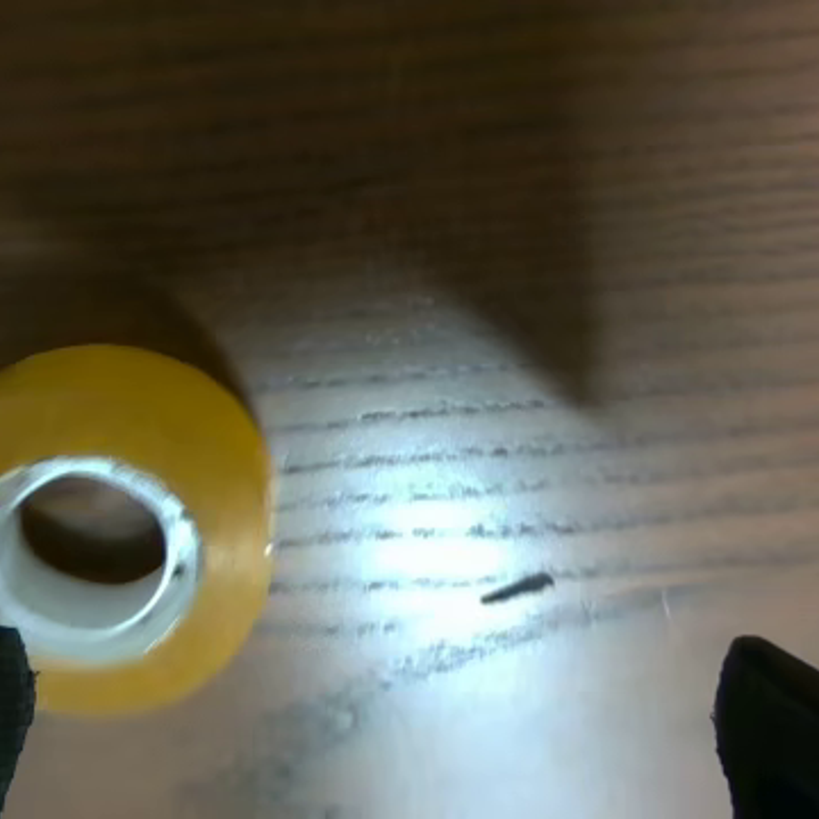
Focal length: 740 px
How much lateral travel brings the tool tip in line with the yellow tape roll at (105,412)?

left 0.034 meters

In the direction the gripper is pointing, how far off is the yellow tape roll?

0.016 meters

